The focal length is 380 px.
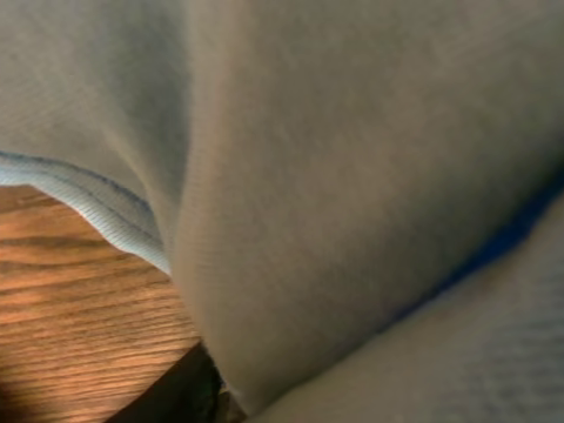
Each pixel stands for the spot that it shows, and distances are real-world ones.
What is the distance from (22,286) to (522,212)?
120 millimetres

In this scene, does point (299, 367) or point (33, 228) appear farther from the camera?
point (33, 228)

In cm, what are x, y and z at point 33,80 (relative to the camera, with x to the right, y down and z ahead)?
(-4.7, -2.5, 7.5)

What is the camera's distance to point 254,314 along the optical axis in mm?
76

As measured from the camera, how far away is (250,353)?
76mm

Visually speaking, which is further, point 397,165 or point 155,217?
point 155,217

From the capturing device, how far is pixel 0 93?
0.250 feet

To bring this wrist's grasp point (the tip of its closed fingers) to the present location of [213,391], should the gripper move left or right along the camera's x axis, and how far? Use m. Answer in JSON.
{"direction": "left", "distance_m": 0.020}

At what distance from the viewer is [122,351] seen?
12.1 centimetres

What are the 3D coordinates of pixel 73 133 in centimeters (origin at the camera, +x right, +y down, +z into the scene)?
(-4.3, -1.6, 8.1)

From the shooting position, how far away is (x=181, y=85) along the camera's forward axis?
78mm

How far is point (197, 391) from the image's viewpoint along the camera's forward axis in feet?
0.24

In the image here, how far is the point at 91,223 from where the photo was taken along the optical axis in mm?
93

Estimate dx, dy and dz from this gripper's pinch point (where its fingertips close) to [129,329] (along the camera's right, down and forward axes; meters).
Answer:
(-0.050, 0.001, 0.020)

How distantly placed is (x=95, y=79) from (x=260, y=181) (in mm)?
37

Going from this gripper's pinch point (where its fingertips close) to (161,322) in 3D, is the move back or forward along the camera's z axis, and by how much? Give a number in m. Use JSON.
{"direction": "forward", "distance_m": 0.019}

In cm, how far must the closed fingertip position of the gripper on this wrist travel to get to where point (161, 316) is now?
4.4

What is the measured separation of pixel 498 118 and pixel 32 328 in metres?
0.13

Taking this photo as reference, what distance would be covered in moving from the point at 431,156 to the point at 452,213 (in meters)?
0.01

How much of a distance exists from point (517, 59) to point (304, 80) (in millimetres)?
36

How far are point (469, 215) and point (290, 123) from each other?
0.04 m

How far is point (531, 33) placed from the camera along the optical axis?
60mm

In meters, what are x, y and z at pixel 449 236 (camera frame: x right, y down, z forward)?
(0.030, 0.005, 0.067)

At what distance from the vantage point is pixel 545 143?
0.200ft
